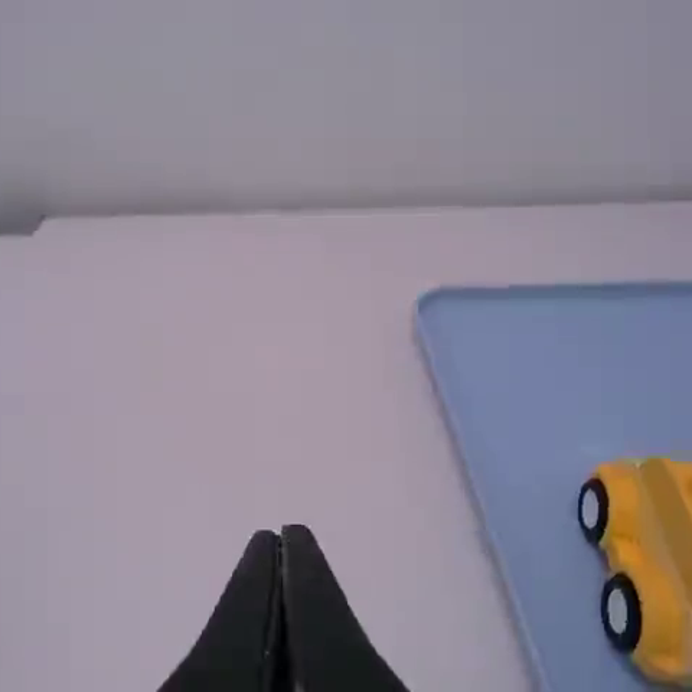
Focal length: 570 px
(1) What's the approach-axis offset to the yellow block build from the fingertips? Roughly is fine. Write numbers in words.
Solution: Ten centimetres
(2) What's the lateral misalignment of the yellow block build relative to the jaws? Roughly is fine. Write numbers in words.
Solution: Fifteen centimetres right
